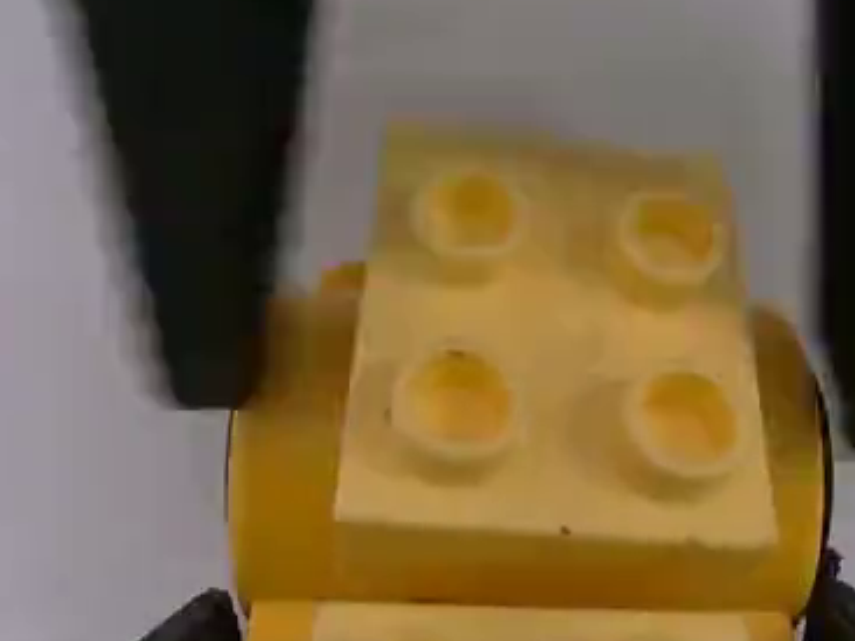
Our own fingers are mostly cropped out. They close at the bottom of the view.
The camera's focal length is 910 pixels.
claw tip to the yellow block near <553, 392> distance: 3.8 cm
